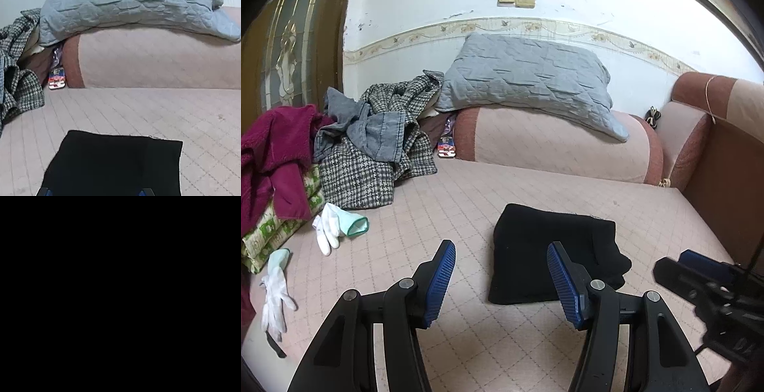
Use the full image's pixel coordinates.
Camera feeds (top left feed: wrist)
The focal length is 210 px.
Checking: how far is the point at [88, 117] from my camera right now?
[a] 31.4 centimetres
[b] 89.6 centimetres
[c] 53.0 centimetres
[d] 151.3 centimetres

c

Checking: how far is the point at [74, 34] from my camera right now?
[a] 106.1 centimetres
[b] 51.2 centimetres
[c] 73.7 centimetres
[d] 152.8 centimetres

c

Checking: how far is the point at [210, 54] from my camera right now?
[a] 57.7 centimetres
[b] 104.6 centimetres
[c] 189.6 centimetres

a

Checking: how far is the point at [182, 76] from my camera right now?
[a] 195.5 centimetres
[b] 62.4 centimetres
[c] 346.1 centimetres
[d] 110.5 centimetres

b

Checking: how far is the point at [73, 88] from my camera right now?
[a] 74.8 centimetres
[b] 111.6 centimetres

a

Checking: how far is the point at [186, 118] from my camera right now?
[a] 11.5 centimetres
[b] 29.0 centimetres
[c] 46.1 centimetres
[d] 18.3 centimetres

c

